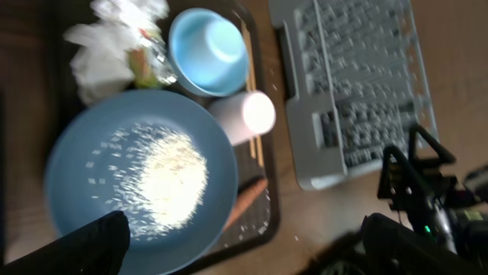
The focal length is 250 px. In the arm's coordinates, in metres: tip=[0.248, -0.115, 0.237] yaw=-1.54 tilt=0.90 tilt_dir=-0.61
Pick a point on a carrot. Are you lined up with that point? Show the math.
Carrot: at (249, 194)
Going straight down, the gripper lands at: (118, 202)
Error right in the image ≈ 0.177 m
Error up in the image ≈ 0.011 m
Image right, in the arm's axes = (cos(yaw), sin(yaw)) = (cos(-1.54), sin(-1.54)) = (0.031, -1.000)
Image up, in the arm's axes = (-sin(yaw), cos(yaw)) = (1.000, 0.031)
Move = error right * image right + error up * image up = 0.177 * (0.031, -1.000) + 0.011 * (1.000, 0.031) = (0.016, -0.177) m
Target = tip + move = (0.248, -0.115) + (0.016, -0.177) = (0.264, -0.292) m
Length of the move = sqrt(0.016^2 + (-0.177)^2) = 0.178 m
Lined up (within 0.02 m)? 0.178 >= 0.02, so no
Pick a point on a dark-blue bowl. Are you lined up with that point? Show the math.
Dark-blue bowl: at (160, 108)
Going straight down, the gripper lands at: (118, 202)
Error right in the image ≈ 0.034 m
Error up in the image ≈ 0.116 m
Image right, in the arm's axes = (cos(yaw), sin(yaw)) = (cos(-1.54), sin(-1.54)) = (0.031, -1.000)
Image up, in the arm's axes = (-sin(yaw), cos(yaw)) = (1.000, 0.031)
Move = error right * image right + error up * image up = 0.034 * (0.031, -1.000) + 0.116 * (1.000, 0.031) = (0.117, -0.030) m
Target = tip + move = (0.248, -0.115) + (0.117, -0.030) = (0.365, -0.145) m
Length of the move = sqrt(0.117^2 + (-0.030)^2) = 0.121 m
Lined up (within 0.02 m)? 0.121 >= 0.02, so no
